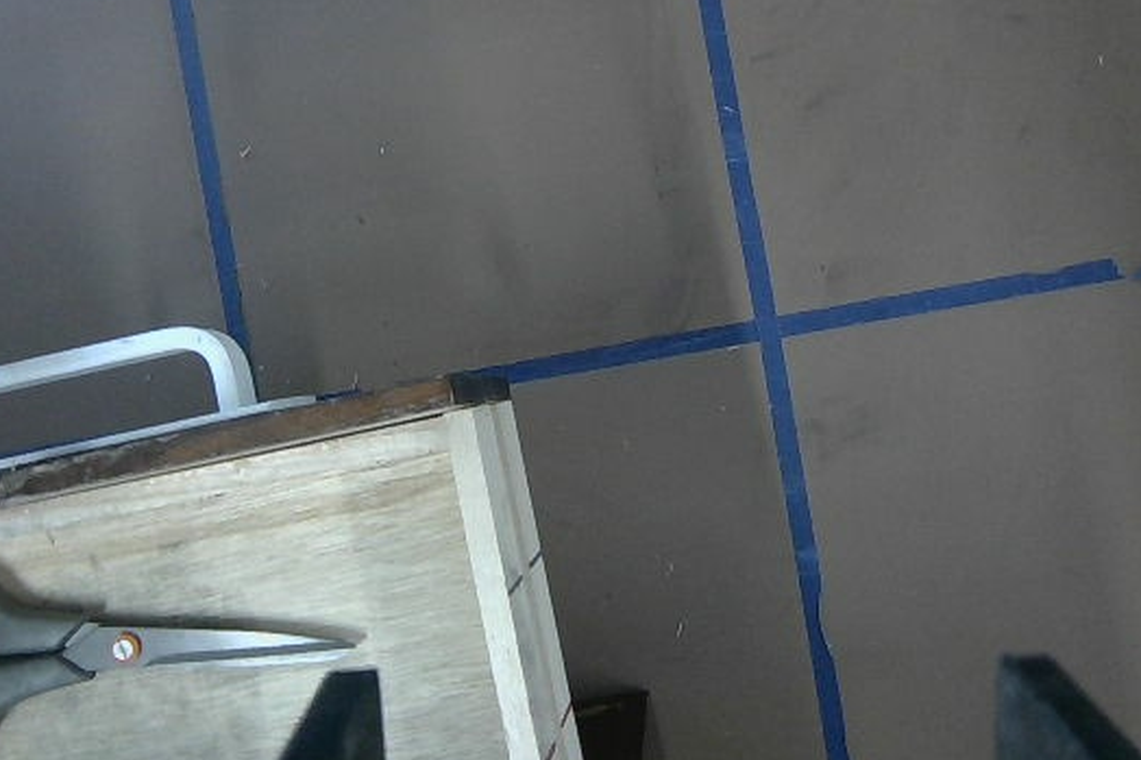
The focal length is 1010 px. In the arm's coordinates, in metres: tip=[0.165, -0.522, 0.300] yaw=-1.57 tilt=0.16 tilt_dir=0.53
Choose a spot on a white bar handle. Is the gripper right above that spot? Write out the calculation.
White bar handle: pixel (223, 356)
Spot straight below the gripper: (696, 464)
Gap right in the image ~ -0.148 m
Gap up in the image ~ 0.053 m
Image right, in the arm's axes = (cos(yaw), sin(yaw)) = (cos(-1.57), sin(-1.57)) = (0.001, -1.000)
Image up, in the arm's axes = (-sin(yaw), cos(yaw)) = (1.000, 0.001)
Move = gap right * image right + gap up * image up = -0.148 * (0.001, -1.000) + 0.053 * (1.000, 0.001) = (0.053, 0.148) m
Goal = tip + move = (0.165, -0.522) + (0.053, 0.148) = (0.218, -0.374) m
Distance to move = sqrt(0.053**2 + 0.148**2) = 0.157 m
Lined up (within 0.02 m)? 0.157 >= 0.02, so no
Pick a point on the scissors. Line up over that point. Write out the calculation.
Scissors: pixel (5, 650)
Spot straight below the gripper: (696, 464)
Gap right in the image ~ -0.244 m
Gap up in the image ~ -0.049 m
Image right, in the arm's axes = (cos(yaw), sin(yaw)) = (cos(-1.57), sin(-1.57)) = (0.001, -1.000)
Image up, in the arm's axes = (-sin(yaw), cos(yaw)) = (1.000, 0.001)
Move = gap right * image right + gap up * image up = -0.244 * (0.001, -1.000) + (-0.049) * (1.000, 0.001) = (-0.049, 0.244) m
Goal = tip + move = (0.165, -0.522) + (-0.049, 0.244) = (0.116, -0.278) m
Distance to move = sqrt((-0.049)**2 + 0.244**2) = 0.249 m
Lined up before moving (within 0.02 m)? 0.249 >= 0.02, so no
